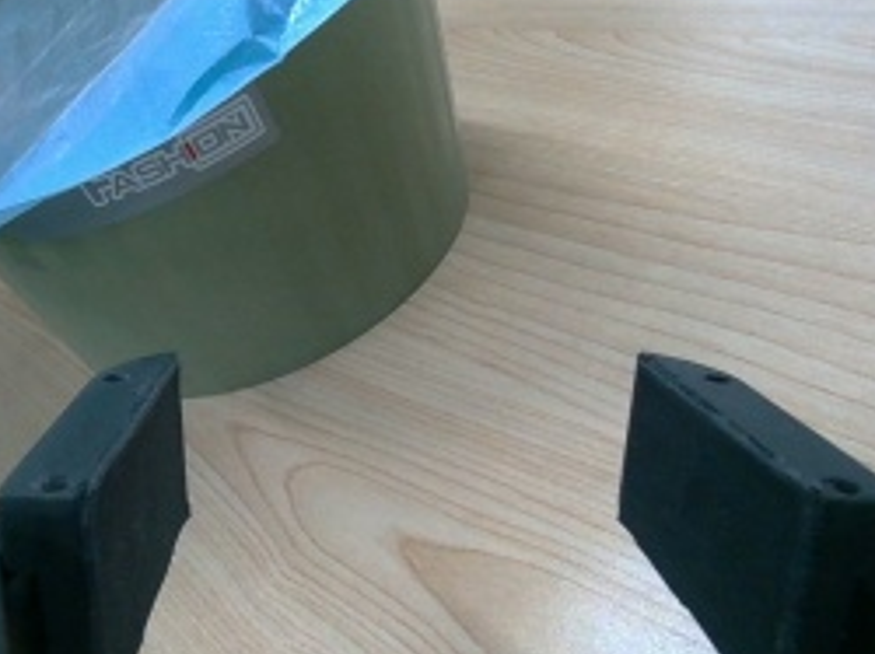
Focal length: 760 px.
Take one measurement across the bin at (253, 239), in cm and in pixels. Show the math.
True size ~ 14.5 cm
Edges: (76, 351), (451, 100)
Size in pixels = sqrt((451 - 76)**2 + (351 - 100)**2) = 451 px
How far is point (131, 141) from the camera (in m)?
0.175
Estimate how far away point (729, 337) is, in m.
0.188
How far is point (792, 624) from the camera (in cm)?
7.0
